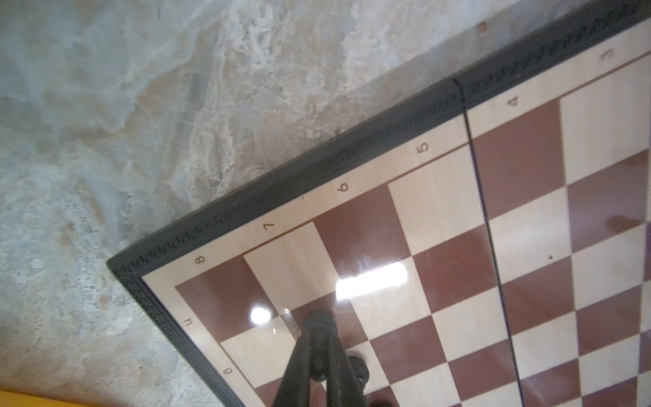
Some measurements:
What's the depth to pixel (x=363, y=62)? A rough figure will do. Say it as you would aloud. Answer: nine centimetres
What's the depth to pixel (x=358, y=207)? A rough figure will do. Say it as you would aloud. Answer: nine centimetres
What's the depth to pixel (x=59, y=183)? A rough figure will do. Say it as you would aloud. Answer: nine centimetres
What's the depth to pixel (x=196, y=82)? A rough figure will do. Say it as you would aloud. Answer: nine centimetres
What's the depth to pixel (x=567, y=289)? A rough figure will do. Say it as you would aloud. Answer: ten centimetres
